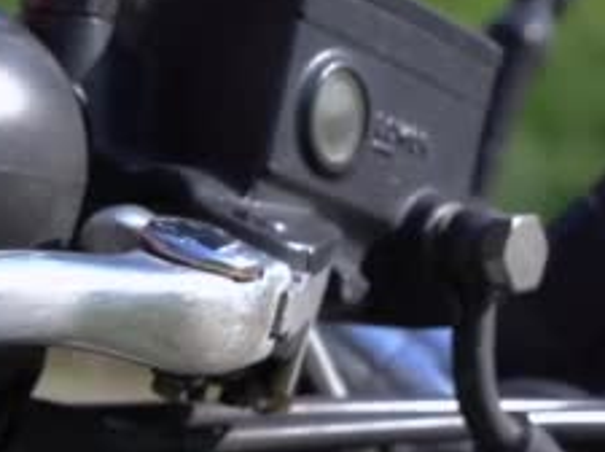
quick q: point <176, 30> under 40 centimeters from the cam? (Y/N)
N
